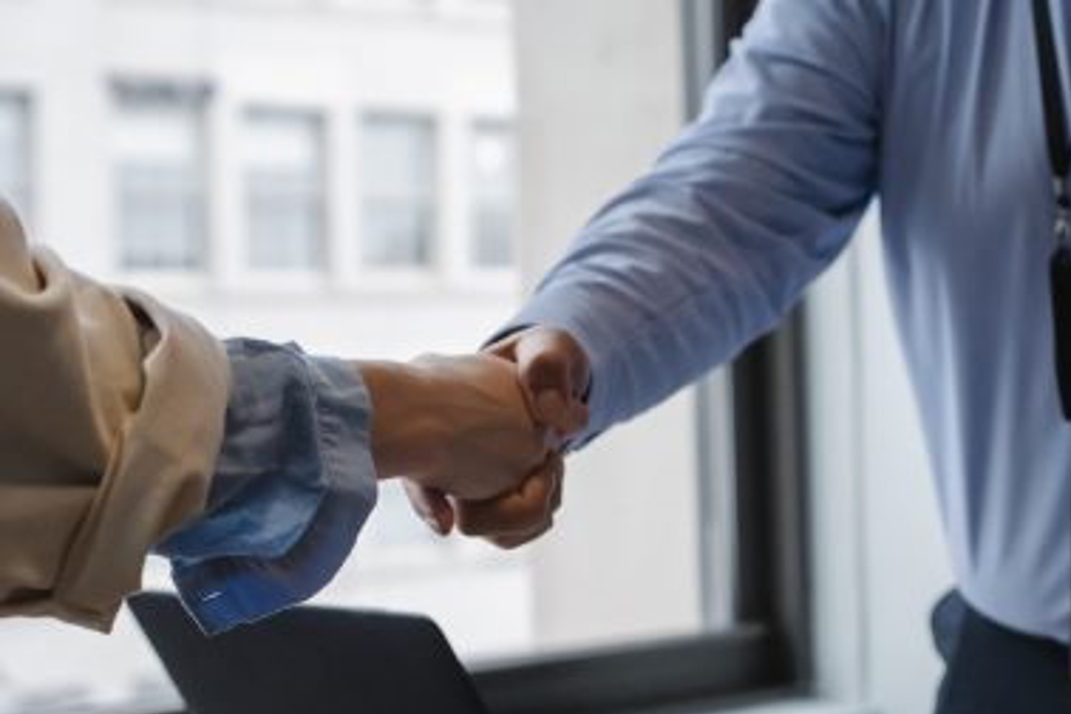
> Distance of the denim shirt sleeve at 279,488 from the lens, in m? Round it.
1.77
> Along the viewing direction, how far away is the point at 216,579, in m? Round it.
1.81
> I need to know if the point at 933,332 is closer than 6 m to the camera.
Yes.
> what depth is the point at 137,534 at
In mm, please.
1656
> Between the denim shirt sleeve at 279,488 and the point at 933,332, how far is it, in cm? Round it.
78
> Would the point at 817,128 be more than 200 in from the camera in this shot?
No.
